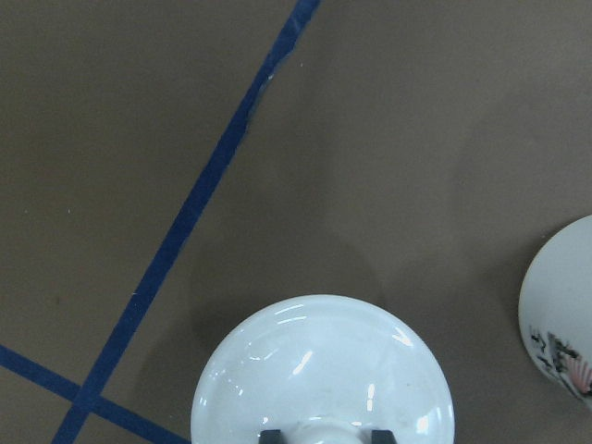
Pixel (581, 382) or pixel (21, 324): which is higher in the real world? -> Pixel (581, 382)
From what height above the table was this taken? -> 22.1cm
